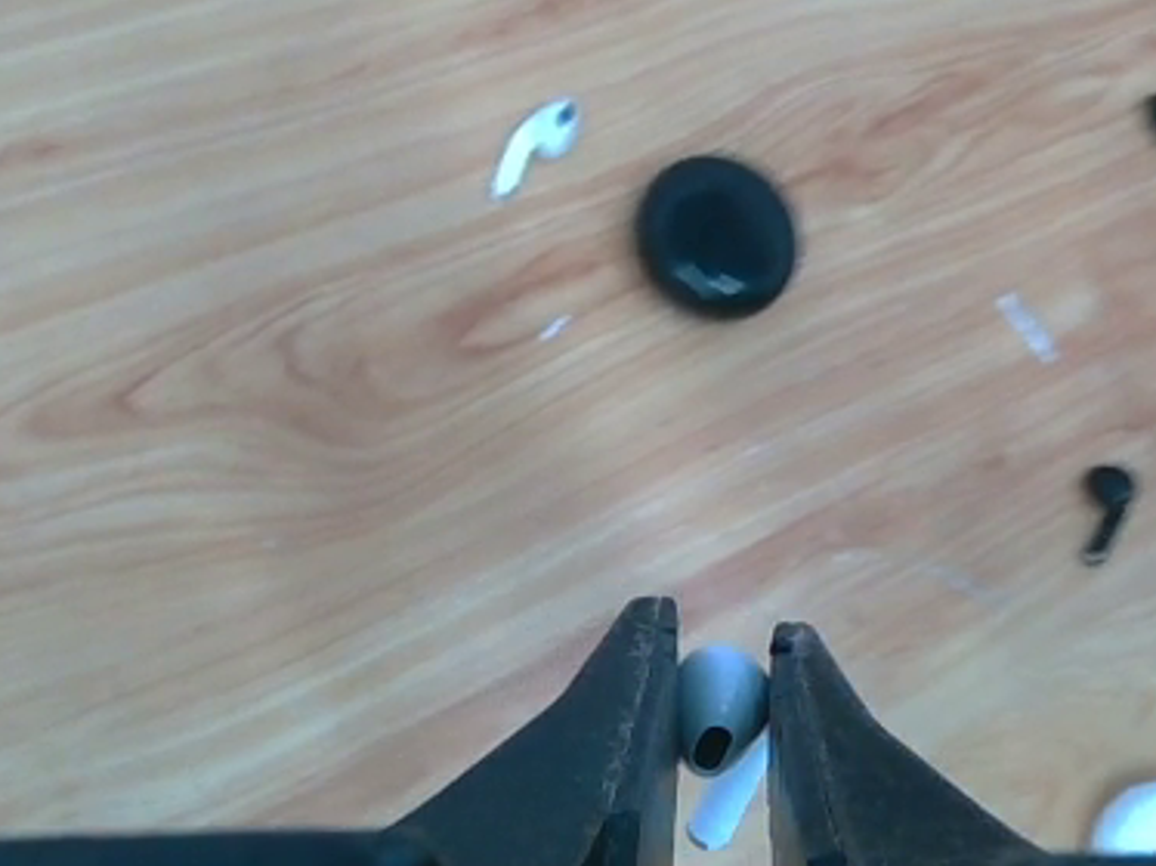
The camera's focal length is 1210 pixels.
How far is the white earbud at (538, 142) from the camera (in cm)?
35.8
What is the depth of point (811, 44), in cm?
38.7
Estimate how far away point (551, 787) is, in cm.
8.9
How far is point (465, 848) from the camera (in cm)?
7.6
